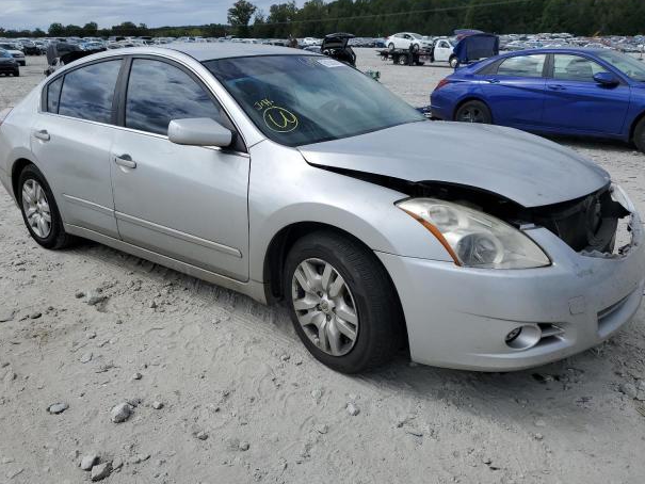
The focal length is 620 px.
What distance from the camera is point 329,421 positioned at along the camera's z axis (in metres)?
2.74

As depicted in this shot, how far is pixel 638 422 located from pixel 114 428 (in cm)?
227

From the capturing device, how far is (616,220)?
324cm

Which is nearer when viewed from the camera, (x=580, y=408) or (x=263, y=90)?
(x=580, y=408)

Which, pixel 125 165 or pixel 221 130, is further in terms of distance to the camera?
pixel 125 165

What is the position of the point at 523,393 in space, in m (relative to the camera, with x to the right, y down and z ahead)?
(0.94, 0.71, 2.90)

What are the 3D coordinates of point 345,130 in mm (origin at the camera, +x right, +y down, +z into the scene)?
(130, -616, 3449)

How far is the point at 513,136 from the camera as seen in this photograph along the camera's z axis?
362 centimetres

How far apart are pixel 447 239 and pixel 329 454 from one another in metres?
1.00

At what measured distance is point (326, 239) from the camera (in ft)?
9.51

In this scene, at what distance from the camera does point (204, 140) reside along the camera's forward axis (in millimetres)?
3150

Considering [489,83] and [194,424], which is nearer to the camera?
[194,424]

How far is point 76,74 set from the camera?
446cm

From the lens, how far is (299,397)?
292cm

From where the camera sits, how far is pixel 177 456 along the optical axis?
8.30 ft

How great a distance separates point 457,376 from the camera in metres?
3.06

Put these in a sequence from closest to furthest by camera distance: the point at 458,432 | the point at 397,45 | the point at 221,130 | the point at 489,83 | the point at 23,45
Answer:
the point at 458,432 < the point at 221,130 < the point at 489,83 < the point at 397,45 < the point at 23,45

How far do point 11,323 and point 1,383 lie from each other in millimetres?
720

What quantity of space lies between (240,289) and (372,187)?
106cm

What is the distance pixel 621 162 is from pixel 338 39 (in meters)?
18.5

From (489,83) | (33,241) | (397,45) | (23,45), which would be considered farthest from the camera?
(23,45)

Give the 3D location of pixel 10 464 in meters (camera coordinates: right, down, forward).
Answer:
(-1.25, 0.89, 2.49)

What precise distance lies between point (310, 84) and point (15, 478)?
8.38 ft
